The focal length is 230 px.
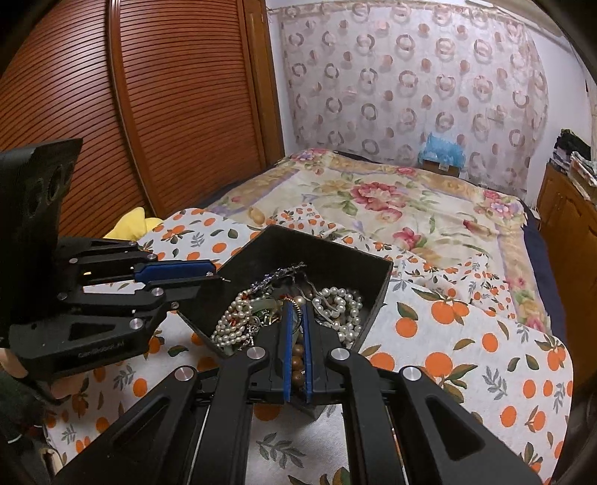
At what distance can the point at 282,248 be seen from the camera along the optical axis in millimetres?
236

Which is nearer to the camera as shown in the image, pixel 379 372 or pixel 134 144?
pixel 379 372

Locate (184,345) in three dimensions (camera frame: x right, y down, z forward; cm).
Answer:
(-11.4, 9.4, 19.7)

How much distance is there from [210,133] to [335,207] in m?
0.673

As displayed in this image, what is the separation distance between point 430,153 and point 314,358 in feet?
6.335

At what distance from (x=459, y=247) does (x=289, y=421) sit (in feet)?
2.476

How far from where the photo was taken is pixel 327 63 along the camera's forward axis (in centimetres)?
146.2

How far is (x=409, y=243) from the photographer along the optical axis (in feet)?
2.224

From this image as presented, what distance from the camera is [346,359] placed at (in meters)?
0.076

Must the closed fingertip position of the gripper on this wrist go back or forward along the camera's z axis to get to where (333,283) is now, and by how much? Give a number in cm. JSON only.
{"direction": "forward", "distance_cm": 9.0}

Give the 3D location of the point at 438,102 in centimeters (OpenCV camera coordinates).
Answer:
(108.9, -115.0, 124.2)

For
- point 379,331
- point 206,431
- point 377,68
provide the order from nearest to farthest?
point 206,431 < point 379,331 < point 377,68

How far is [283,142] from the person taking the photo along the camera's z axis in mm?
2119

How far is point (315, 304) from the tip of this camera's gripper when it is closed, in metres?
0.063

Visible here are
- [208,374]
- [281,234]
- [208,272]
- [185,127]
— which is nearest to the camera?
[208,374]

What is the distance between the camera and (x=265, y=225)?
2.656 ft

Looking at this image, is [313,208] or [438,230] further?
[313,208]

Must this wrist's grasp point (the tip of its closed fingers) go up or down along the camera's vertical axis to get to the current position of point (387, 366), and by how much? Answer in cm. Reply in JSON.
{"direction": "down", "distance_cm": 5.8}

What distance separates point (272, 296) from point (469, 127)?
1.960 m

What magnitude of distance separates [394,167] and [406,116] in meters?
0.760

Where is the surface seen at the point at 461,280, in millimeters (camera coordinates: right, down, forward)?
(400, 71, 455)

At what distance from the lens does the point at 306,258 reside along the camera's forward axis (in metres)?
0.225

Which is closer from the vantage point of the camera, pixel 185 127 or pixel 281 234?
pixel 281 234

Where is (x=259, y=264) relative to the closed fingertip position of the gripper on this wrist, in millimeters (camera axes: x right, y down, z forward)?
(-40, -24, 102)

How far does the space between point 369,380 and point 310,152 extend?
140.8 centimetres

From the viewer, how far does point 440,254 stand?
624mm

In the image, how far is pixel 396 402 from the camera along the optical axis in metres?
0.061
